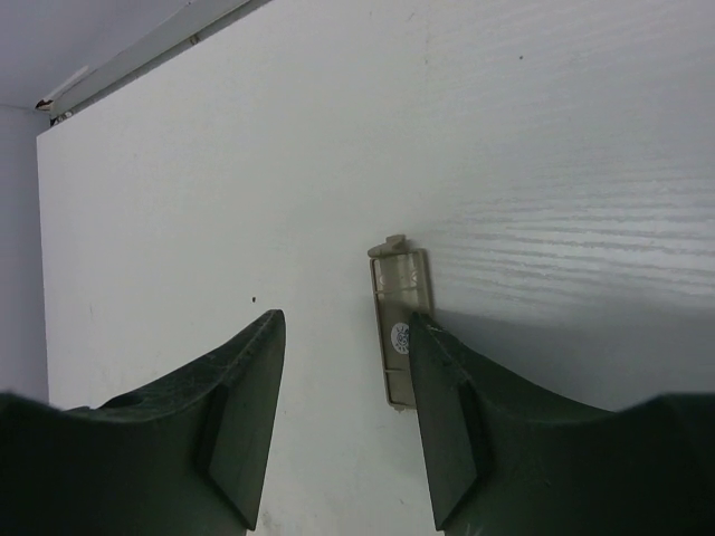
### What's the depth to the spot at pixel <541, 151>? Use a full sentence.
The photo places the spot at pixel <541, 151> at a depth of 118 millimetres.

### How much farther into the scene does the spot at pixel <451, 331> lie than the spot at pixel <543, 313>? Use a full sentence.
Taking the spot at pixel <543, 313> as the reference, the spot at pixel <451, 331> is farther away by 20 millimetres.

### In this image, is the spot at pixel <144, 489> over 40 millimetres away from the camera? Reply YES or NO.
YES

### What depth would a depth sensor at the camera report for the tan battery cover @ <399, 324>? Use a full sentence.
By my estimate, the tan battery cover @ <399, 324> is 153 millimetres from the camera.

